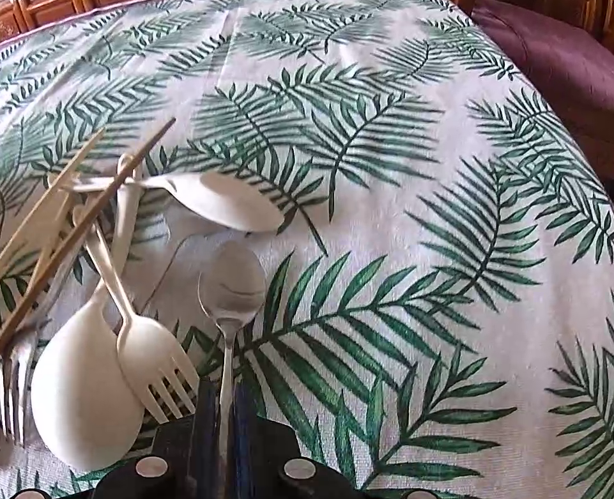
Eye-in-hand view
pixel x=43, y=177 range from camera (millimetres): 238
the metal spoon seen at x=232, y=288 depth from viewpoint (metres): 0.167
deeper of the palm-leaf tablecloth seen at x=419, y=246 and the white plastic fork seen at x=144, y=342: palm-leaf tablecloth
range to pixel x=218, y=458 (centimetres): 8.4
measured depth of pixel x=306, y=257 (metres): 0.188
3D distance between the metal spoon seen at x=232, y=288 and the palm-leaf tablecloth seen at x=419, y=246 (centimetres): 9.5
